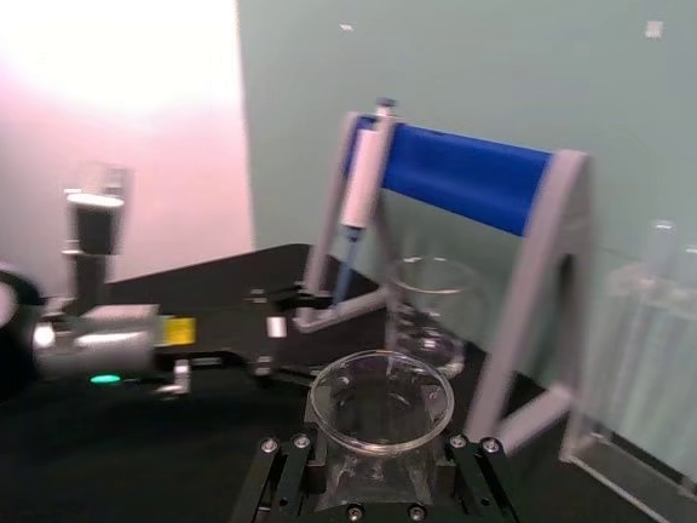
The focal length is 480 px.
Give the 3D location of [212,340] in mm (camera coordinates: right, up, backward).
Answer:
(-106, -62, -373)

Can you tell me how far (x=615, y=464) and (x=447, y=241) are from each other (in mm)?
302

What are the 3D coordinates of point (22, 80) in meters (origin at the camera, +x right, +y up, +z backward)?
(-0.568, 0.316, -0.825)

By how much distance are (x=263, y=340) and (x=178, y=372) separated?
0.219ft

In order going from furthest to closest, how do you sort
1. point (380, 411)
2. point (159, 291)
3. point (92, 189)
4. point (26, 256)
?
1. point (26, 256)
2. point (159, 291)
3. point (92, 189)
4. point (380, 411)

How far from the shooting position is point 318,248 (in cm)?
59.1

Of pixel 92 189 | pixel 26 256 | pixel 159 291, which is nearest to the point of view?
pixel 92 189

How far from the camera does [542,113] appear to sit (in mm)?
454

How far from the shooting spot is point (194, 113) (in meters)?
0.993

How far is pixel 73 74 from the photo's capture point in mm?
860

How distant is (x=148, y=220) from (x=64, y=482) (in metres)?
0.708

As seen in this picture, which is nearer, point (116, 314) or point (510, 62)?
point (116, 314)

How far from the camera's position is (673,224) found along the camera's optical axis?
1.248 feet

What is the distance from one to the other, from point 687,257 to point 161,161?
93.9cm

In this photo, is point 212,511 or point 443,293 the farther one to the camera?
point 443,293

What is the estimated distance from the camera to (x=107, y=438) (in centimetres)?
44.7

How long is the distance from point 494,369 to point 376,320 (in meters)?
0.273

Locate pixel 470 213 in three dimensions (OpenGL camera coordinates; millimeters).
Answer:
(108, 43, -422)

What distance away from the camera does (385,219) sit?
2.071 ft

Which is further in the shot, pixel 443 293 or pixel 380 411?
pixel 443 293

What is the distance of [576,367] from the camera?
46.6 cm

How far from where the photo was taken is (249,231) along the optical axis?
1.166 meters

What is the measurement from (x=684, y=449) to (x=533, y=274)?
0.724ft
